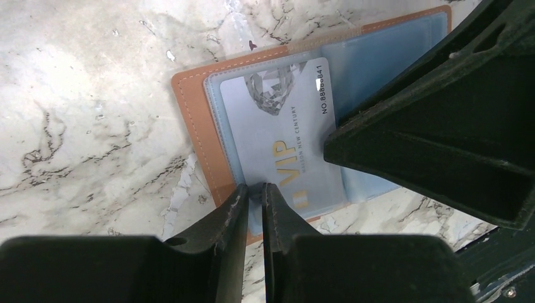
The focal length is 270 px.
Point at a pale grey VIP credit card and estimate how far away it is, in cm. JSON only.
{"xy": [277, 99], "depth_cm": 13.6}
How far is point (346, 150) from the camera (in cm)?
13.1
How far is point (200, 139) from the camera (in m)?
0.137
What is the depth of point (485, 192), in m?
0.103
